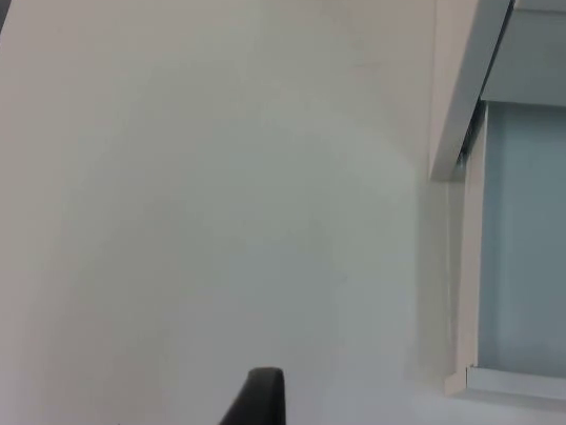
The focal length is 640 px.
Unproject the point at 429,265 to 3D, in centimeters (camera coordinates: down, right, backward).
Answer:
(3.7, 10.3, -44.9)

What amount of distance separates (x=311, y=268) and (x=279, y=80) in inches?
6.66

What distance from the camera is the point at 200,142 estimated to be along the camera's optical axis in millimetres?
509

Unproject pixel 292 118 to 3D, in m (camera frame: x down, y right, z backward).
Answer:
(-0.075, 0.008, -0.514)

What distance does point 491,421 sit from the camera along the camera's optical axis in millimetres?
398

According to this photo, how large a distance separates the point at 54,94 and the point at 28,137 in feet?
0.144

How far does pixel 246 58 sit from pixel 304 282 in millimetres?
207

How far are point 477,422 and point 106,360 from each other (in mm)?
243

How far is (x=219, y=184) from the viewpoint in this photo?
49.1 cm

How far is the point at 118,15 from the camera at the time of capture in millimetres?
576

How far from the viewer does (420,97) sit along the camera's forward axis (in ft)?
1.691

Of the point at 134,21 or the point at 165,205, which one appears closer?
the point at 165,205

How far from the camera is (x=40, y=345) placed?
1.448 ft

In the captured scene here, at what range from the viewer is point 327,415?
1.334 feet

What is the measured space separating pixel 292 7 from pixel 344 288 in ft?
0.863

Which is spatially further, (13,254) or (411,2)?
(411,2)

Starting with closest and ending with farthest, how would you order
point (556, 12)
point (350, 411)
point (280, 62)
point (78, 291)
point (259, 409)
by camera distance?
point (259, 409)
point (556, 12)
point (350, 411)
point (78, 291)
point (280, 62)

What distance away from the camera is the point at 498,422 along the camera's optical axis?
0.398 m

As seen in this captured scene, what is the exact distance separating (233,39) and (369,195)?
188 millimetres

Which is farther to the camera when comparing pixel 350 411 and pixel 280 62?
pixel 280 62

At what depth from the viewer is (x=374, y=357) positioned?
42.2 centimetres

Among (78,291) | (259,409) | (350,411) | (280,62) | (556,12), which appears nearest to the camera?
(259,409)

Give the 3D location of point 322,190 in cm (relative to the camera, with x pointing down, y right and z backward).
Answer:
(-1.6, 3.0, -48.2)
